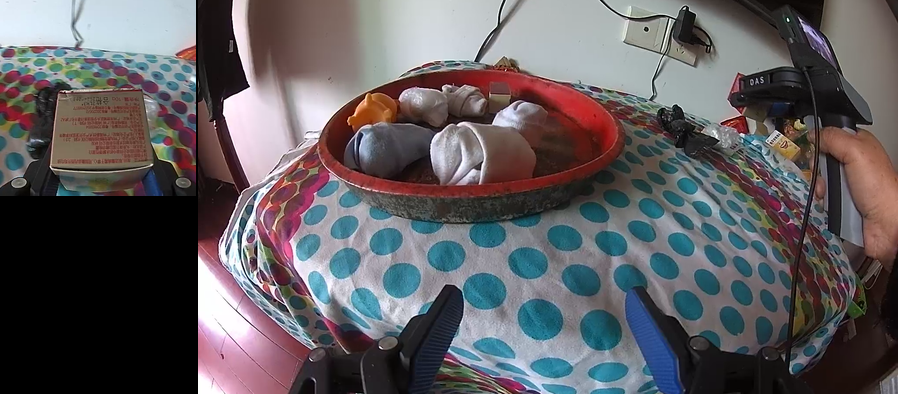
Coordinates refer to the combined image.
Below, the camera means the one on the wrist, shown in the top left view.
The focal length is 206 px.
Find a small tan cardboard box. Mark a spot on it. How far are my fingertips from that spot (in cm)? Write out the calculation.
Where the fingertips would meet: pixel (102, 148), depth ~ 12.9 cm
Small tan cardboard box: pixel (99, 128), depth ~ 9.4 cm
Forward = object depth - fingertip depth = 9.4 - 12.9 = -3.5 cm
Right of the fingertips ~ -0.2 cm
Down from the fingertips ~ -2.0 cm
Distance = sqrt(forward**2 + right**2 + down**2) = sqrt((-3.5)**2 + (-0.2)**2 + (-2.0)**2) = 4.0 cm
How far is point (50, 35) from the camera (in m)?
0.378
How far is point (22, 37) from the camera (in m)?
0.377
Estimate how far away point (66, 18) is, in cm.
35.5
